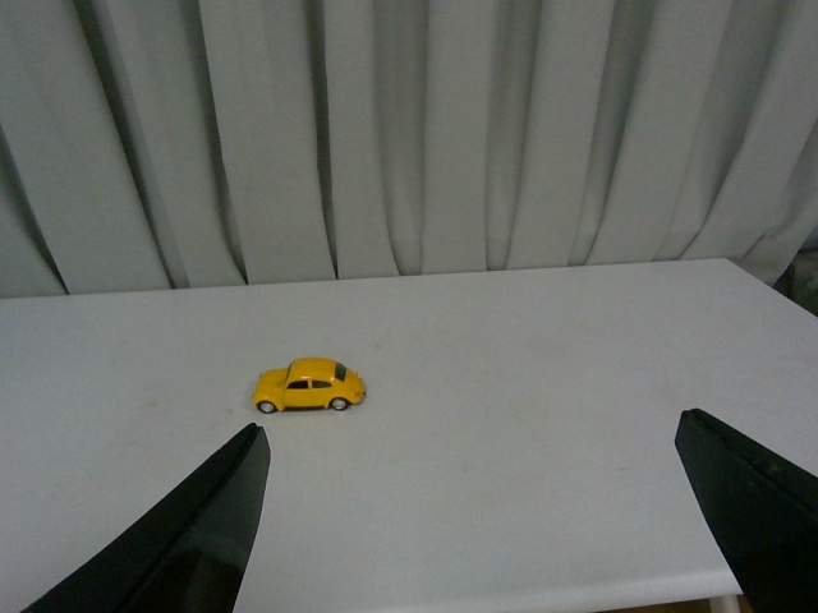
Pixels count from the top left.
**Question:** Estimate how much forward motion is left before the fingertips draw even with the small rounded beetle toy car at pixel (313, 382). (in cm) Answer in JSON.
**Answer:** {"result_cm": 29.6}

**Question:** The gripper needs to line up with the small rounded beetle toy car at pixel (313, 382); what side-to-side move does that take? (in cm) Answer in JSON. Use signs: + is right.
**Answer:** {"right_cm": -9.7}

